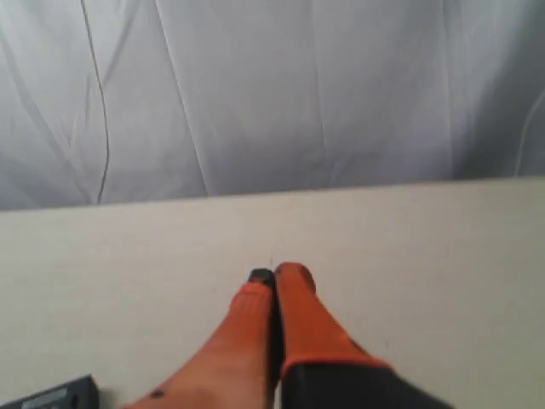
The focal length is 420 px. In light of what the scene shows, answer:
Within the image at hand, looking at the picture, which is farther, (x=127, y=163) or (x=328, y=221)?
(x=127, y=163)

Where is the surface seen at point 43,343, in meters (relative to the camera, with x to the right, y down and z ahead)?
(-0.252, 0.173, 0.470)

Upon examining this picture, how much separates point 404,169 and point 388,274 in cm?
30.7

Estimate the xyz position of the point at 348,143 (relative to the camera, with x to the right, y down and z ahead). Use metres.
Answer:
(0.135, -0.078, 0.736)

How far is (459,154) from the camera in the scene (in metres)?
0.72

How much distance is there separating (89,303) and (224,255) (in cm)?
17.2

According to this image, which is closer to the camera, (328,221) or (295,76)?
(328,221)

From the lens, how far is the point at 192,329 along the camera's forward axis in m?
0.46

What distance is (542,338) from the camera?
1.294ft

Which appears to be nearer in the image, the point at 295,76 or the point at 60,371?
the point at 60,371

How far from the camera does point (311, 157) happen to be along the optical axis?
75.8 centimetres

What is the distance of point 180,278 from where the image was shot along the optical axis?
53.2cm

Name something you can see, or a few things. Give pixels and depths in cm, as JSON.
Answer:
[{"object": "box", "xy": [54, 396], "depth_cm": 38.2}]

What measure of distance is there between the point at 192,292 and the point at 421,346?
26.1 cm

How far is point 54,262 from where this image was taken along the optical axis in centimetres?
59.8

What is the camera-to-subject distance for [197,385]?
0.214 ft

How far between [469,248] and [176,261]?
14.61 inches

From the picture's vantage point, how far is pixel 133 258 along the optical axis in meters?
0.58
